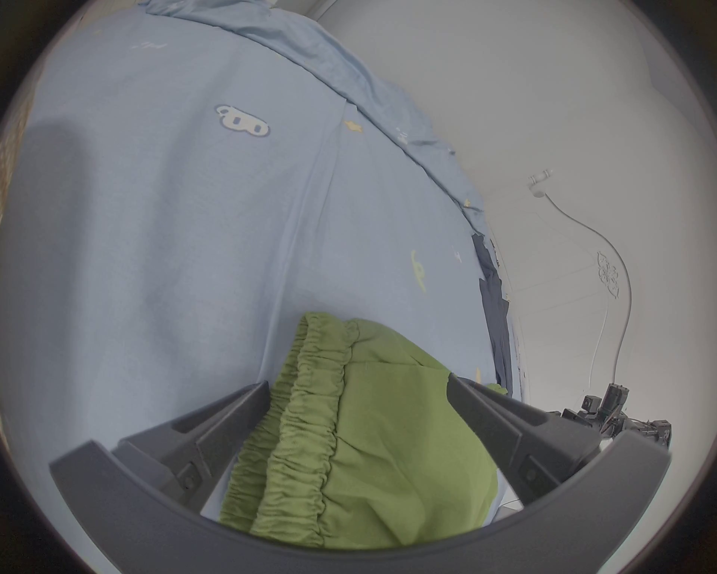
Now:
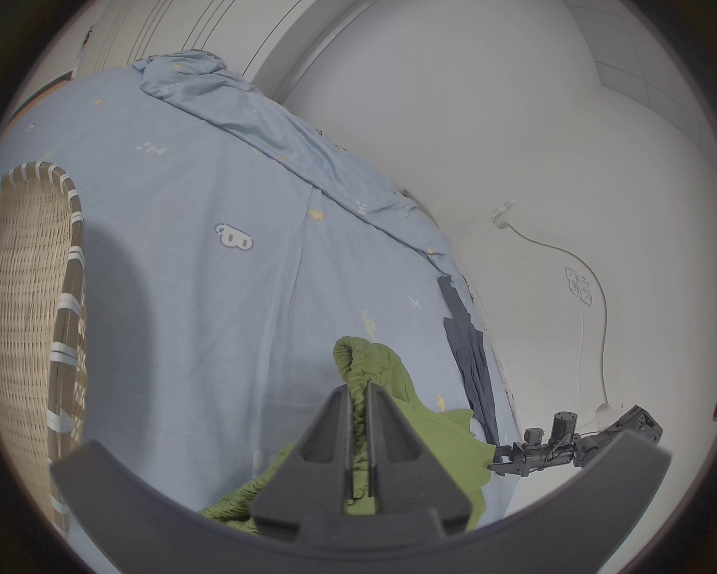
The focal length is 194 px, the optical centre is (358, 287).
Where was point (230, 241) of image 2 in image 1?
[235, 124]
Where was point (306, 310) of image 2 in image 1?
[344, 232]
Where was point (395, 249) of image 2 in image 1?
[435, 191]
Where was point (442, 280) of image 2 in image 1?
[476, 238]
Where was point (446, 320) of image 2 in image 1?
[481, 281]
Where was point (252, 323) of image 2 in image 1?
[257, 238]
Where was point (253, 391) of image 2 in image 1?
[250, 360]
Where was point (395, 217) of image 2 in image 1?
[437, 156]
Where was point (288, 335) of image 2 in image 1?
[316, 265]
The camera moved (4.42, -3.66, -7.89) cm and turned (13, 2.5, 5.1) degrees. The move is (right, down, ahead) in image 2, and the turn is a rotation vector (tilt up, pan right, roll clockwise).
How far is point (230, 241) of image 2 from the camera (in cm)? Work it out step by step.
In image 1: (235, 124)
Lens distortion: too large to triangulate
Depth ≈ 20.7 cm
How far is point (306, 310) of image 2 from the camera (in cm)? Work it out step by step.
In image 1: (344, 232)
Lens distortion: small
Corrected for the turn = (344, 232) rotated by (-13, -2.5, -5.1) degrees = (333, 279)
Disparity in y = 279 - 310 = -31 px
Pixels from centre = 279 - 287 = -8 px
Depth = (focal length · move down - pixels from centre · move ahead) / disparity = (194 · (-3.66) - (-8) · (-7.89)) / (-31) = (-710.04 - 63.12) / (-31) = -773.16 / (-31) = 24.9 cm
